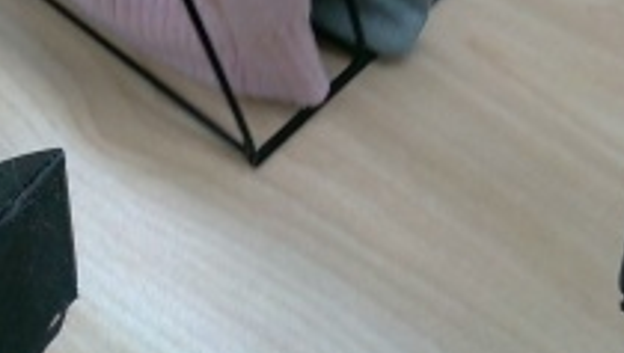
### Which is the closer of the two, the spot at pixel (604,99) or the spot at pixel (182,185)?
the spot at pixel (182,185)

### Which is the closer of the two, the spot at pixel (31,99) or the spot at pixel (114,262)?
the spot at pixel (114,262)

### How far does the camera sit from the spot at pixel (551,232)? Report lengths in cm.
approximately 21.7 cm

